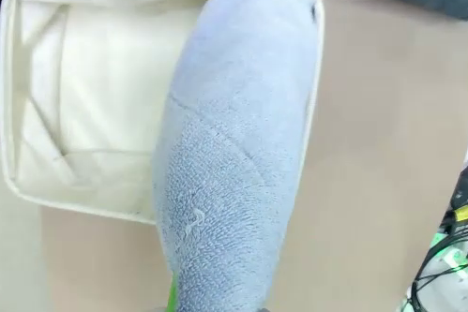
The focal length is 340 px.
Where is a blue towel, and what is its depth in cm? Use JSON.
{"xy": [227, 160], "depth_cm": 12.9}
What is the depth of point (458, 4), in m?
0.247
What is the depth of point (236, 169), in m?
0.128
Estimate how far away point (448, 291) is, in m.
0.539
